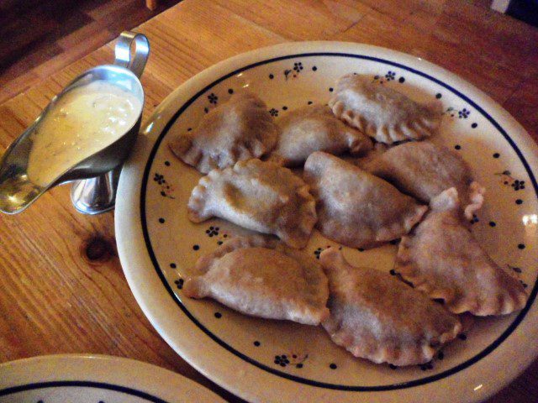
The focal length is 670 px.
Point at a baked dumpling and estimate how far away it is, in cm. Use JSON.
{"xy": [262, 281], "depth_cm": 43.3}
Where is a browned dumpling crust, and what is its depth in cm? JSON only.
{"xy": [383, 315], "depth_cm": 43.0}
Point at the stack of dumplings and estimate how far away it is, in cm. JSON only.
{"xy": [345, 217], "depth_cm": 48.4}
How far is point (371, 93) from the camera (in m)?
0.541
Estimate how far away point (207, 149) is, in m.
0.514
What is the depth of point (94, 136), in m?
0.479
